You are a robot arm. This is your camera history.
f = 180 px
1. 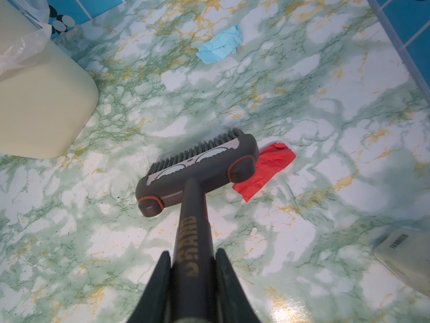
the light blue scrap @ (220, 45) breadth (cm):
3.7
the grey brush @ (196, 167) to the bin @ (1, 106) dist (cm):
26.2
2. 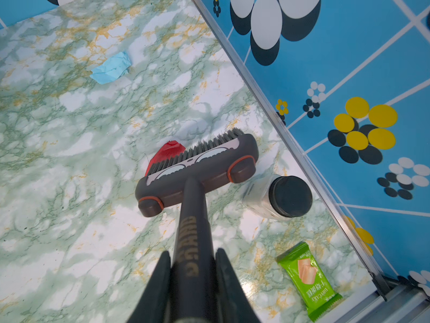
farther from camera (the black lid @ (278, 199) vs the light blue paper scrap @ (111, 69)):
light blue paper scrap
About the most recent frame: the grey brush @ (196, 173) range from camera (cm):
16.2
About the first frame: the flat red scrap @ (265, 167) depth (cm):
24.5
